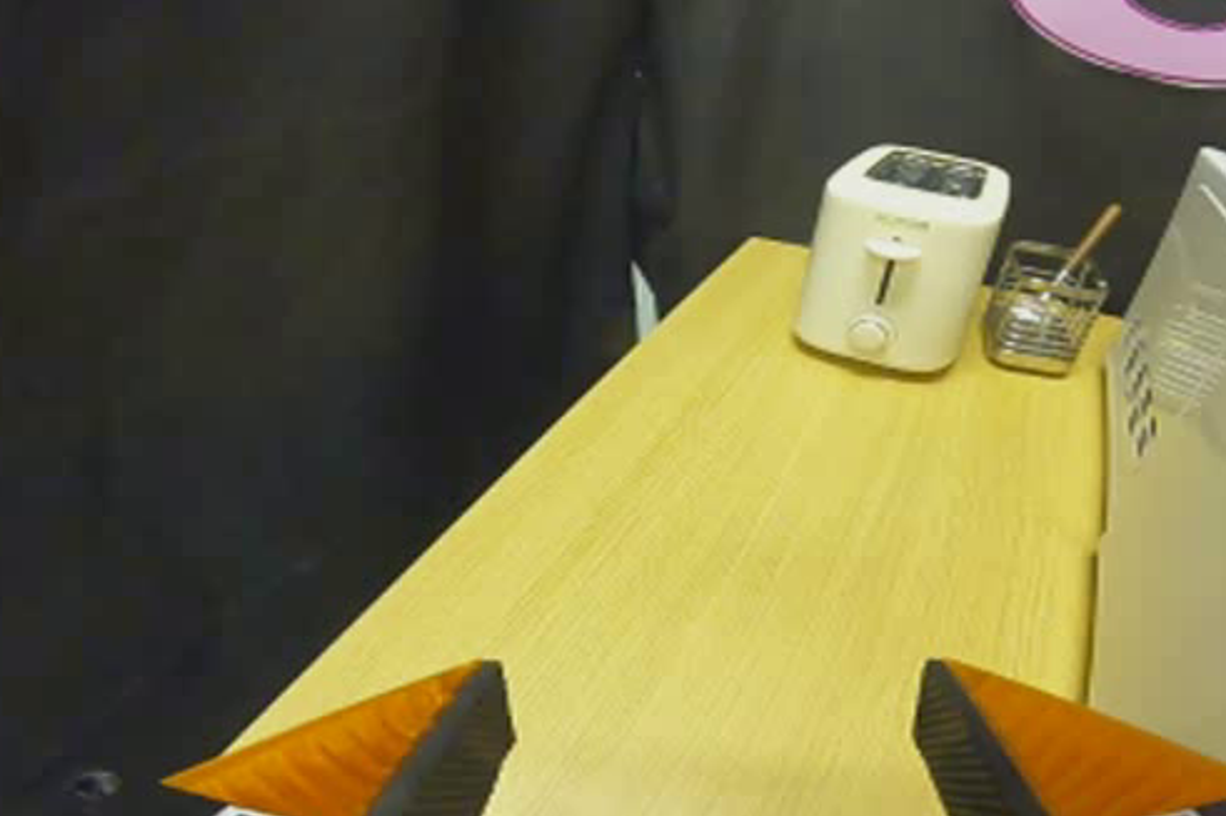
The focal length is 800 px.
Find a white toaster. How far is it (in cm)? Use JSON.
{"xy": [915, 205], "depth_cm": 49.3}
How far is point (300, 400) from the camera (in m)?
0.510
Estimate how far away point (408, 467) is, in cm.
64.0
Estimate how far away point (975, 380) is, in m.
0.585
